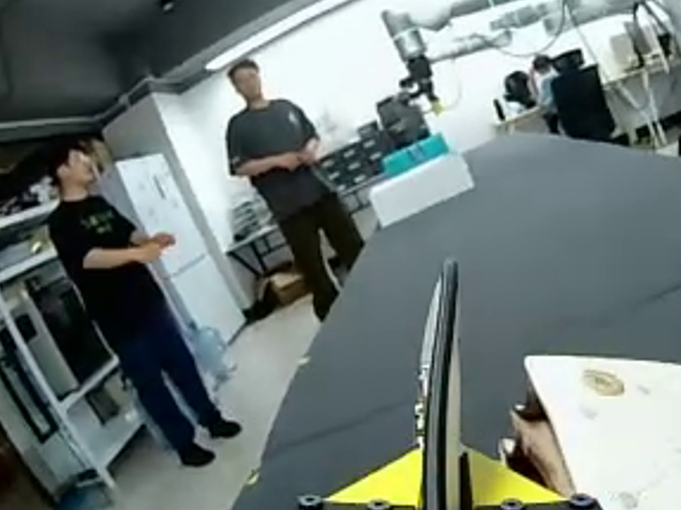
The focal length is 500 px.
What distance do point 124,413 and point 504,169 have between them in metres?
3.48

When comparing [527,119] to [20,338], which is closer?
[20,338]

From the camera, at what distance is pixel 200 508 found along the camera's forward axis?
2.21 m

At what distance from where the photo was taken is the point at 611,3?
163.2 centimetres

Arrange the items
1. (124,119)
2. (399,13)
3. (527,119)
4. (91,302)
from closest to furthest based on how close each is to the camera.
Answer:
(399,13) → (91,302) → (527,119) → (124,119)

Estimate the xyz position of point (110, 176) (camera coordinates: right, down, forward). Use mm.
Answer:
(-2288, -765, 4540)

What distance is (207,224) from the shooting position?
5471mm

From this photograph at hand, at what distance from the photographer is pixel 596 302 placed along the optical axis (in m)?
0.45

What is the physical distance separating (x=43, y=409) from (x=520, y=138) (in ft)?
10.71

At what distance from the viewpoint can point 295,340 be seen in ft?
13.67

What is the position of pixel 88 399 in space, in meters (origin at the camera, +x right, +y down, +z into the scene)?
(-1.976, 1.050, 3.402)

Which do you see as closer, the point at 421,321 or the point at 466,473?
the point at 466,473

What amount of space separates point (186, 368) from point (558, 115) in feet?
11.98

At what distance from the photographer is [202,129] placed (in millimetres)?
5902

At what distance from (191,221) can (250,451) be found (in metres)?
3.38

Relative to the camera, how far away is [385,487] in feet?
0.31

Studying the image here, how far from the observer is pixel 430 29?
149.1 centimetres

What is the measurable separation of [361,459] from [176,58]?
19.608 ft

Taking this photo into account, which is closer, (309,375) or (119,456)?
(309,375)

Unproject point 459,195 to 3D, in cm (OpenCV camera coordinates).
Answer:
(34.7, -17.8, 145.1)

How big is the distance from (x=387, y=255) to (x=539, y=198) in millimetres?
368

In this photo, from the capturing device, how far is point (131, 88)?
18.360 feet

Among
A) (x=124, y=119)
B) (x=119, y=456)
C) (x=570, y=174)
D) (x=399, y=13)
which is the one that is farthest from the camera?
(x=124, y=119)
